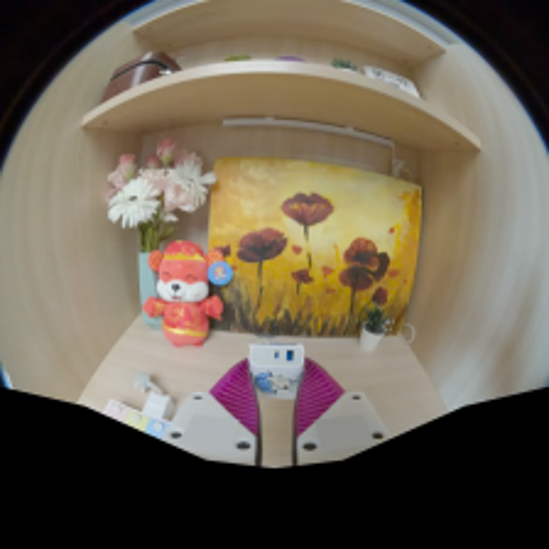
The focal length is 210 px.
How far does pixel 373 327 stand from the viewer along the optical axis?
19.62 inches

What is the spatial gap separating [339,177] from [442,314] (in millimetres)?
412

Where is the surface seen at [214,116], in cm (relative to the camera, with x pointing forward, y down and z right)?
(39.7, -38.0, -14.6)

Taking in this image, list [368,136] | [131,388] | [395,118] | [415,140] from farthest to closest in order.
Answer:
[368,136] > [415,140] > [131,388] > [395,118]

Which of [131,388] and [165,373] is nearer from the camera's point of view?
[131,388]

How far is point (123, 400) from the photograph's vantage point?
0.951 ft

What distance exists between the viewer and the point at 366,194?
18.22 inches

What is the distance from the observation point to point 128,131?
0.366m

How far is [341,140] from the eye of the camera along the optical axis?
46.6cm

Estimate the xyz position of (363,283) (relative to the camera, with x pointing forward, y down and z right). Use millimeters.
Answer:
(512, 23, 226)

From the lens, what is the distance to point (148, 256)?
17.21 inches

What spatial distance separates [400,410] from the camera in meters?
0.314

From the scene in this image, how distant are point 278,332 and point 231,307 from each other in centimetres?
13.6

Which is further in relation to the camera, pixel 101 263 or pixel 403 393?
pixel 101 263

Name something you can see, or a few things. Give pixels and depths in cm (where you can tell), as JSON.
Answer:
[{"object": "poppy painting", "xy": [319, 253], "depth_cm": 49.9}, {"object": "shelf", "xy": [270, 104], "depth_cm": 32.8}, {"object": "small potted plant", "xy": [376, 319], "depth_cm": 49.2}, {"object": "small white charger", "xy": [273, 368]}]

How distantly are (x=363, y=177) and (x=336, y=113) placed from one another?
17.4 centimetres

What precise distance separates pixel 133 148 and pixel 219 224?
0.363 metres

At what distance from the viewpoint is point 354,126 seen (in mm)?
399
